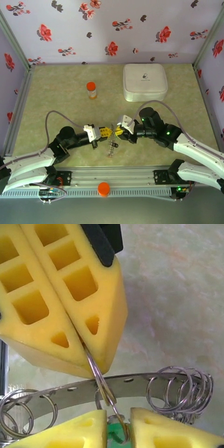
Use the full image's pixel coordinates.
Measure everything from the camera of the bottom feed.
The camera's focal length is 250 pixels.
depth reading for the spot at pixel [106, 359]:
8.8cm
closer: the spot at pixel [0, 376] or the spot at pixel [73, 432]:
the spot at pixel [73, 432]
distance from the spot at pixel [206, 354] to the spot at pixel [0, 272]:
29.0cm
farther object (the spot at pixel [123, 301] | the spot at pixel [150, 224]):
the spot at pixel [150, 224]
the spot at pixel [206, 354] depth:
32.4cm
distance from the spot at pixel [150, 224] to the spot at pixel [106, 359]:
45.4cm
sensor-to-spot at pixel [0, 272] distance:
8.6cm
